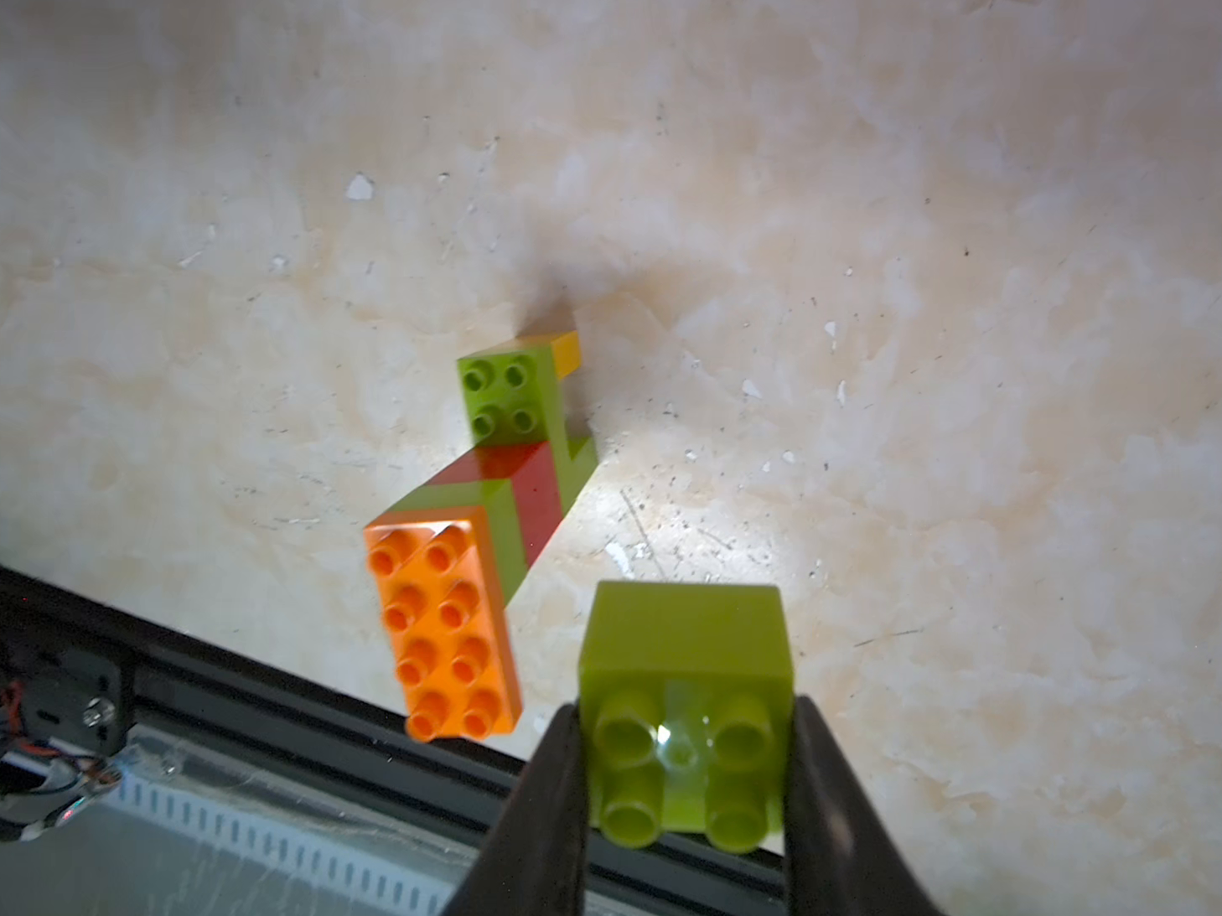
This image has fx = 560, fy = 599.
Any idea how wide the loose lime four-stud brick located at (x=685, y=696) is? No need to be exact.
3cm.
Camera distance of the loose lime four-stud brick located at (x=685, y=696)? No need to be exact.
8cm.
